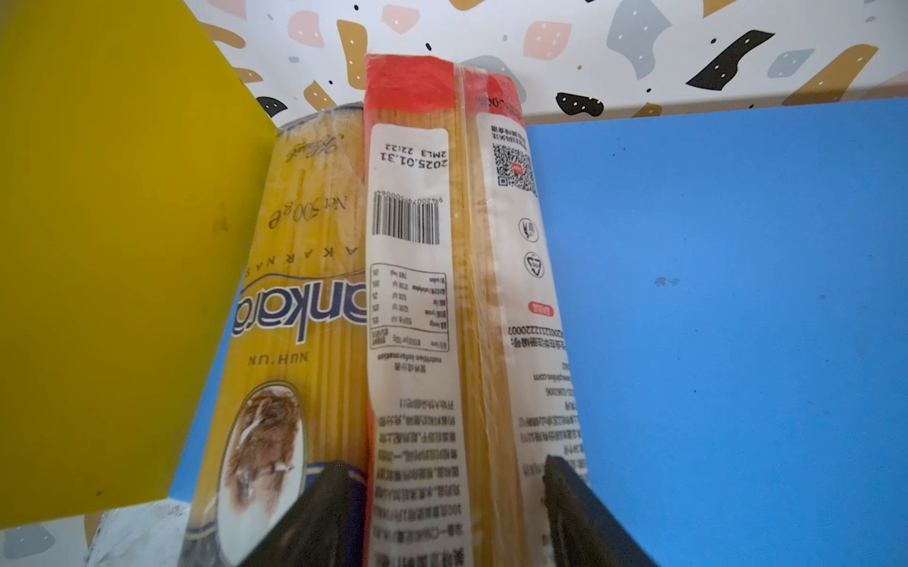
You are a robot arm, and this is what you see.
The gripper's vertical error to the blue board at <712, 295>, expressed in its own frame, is 0.03m up.
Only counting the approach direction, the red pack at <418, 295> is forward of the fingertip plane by 0.04m.
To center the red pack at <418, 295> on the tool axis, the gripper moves 0.01m to the left and 0.04m up.
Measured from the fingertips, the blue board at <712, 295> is 0.13m away.
